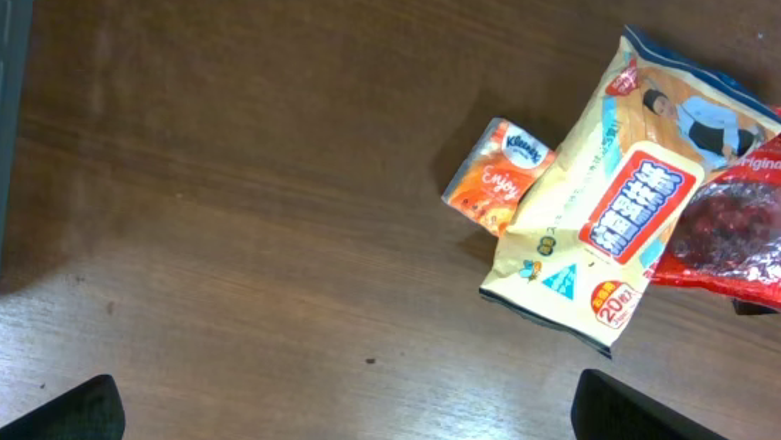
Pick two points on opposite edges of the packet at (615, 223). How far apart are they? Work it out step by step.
True size: about 21.2 cm
Opposite edges: (554, 326), (707, 71)
Apparent size = sqrt((707 - 554)^2 + (326 - 71)^2) = 297 px
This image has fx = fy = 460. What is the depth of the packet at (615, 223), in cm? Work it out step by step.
Distance = focal length * true size / apparent size = 460 * 21.2 / 297 = 32.8 cm
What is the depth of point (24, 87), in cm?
33.0
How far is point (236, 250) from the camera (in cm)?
36.5
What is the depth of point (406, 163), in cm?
36.1
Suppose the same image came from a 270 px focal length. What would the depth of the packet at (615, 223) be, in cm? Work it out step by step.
Distance = focal length * true size / apparent size = 270 * 21.2 / 297 = 19.3 cm
